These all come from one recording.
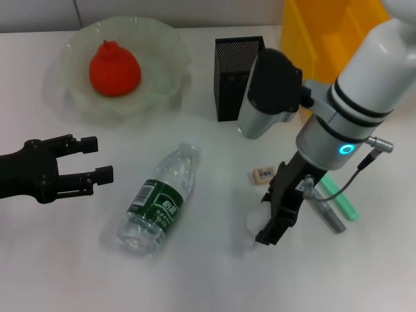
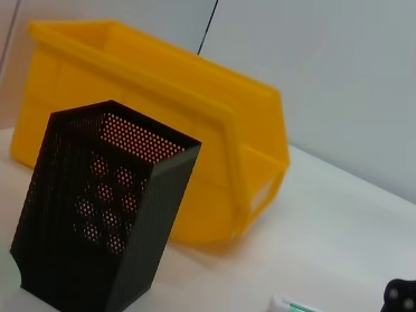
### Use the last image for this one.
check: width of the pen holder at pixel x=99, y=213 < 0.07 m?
No

